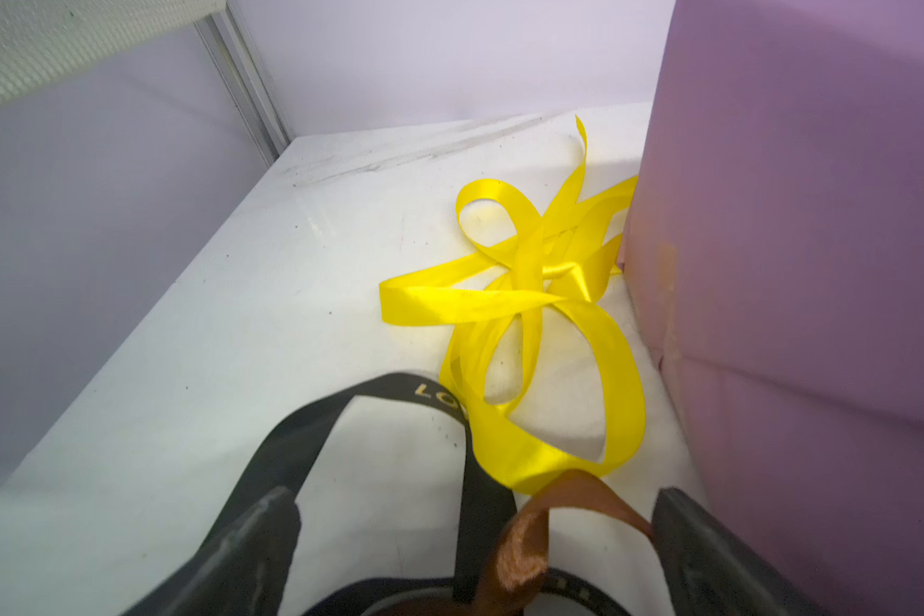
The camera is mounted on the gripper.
### Along the approach vector, what's the offset from the TCP to the yellow ribbon at pixel [558, 248]? Tell me briefly.
I'd say 162 millimetres.

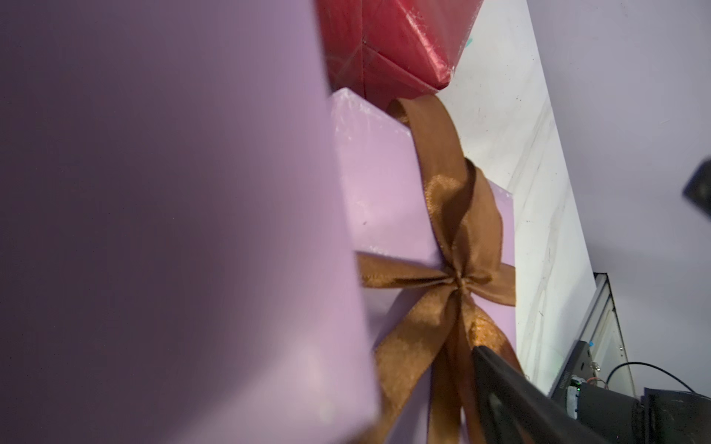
### Along the approach vector, what's the offset from the TCP to the brown ribbon at pixel [445, 324]? Tell me briefly.
I'd say 6 millimetres.

